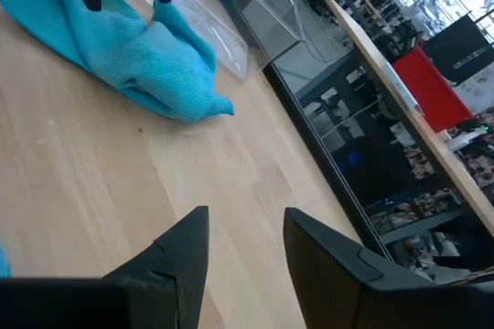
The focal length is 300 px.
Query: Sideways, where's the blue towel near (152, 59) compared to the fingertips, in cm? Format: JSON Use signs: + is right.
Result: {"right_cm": -6.5}
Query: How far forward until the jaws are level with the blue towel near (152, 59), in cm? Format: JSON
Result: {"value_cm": 15.7}
